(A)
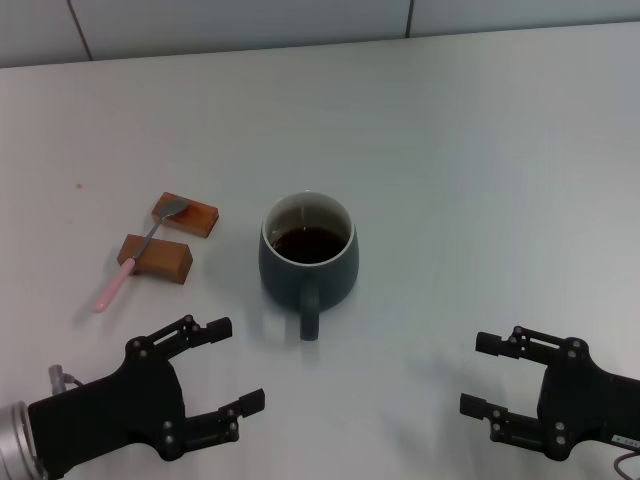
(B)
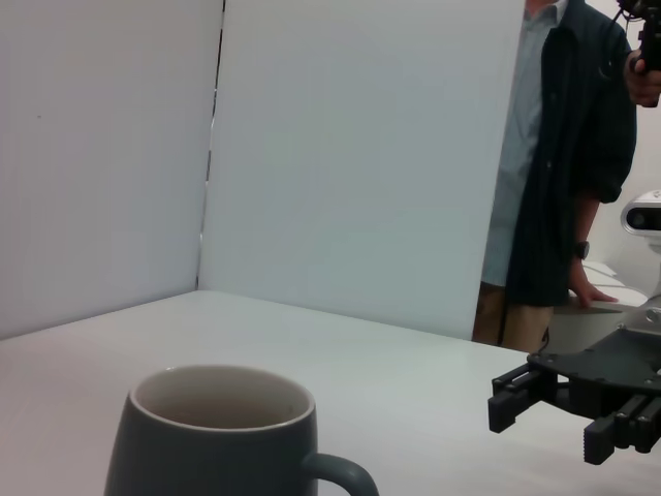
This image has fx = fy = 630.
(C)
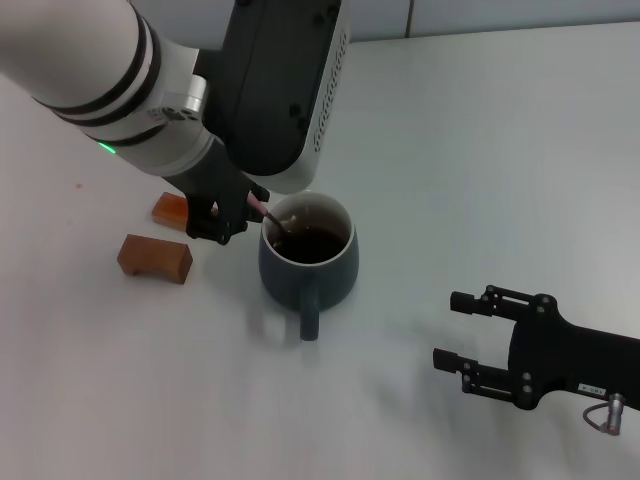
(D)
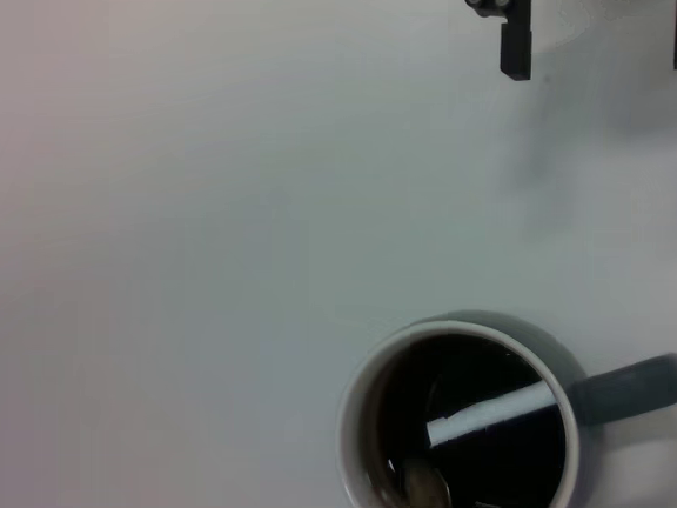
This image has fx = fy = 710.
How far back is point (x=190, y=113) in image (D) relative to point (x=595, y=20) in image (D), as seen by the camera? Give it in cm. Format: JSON {"estimate_cm": 6.8}
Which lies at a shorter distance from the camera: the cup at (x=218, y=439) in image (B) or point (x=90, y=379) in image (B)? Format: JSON {"estimate": "cup at (x=218, y=439) in image (B)"}
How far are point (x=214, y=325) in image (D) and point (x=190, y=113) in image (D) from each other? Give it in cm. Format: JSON {"estimate_cm": 11.7}
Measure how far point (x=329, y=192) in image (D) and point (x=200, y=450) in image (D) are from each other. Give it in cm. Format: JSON {"estimate_cm": 14.6}
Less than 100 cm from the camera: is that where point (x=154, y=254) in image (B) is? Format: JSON {"estimate": true}
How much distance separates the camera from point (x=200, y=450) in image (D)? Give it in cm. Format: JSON {"estimate_cm": 36.1}
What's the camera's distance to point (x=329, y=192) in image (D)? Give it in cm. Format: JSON {"estimate_cm": 35.6}
